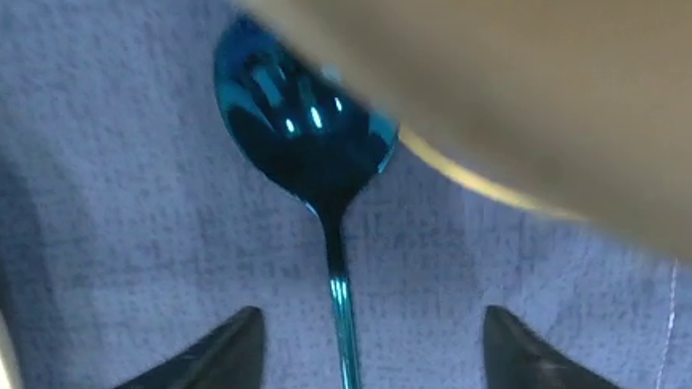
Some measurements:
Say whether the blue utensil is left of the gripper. Yes
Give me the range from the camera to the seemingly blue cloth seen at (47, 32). 131 millimeters
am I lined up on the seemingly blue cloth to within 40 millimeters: No
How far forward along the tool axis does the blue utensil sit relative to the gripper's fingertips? 27 millimeters
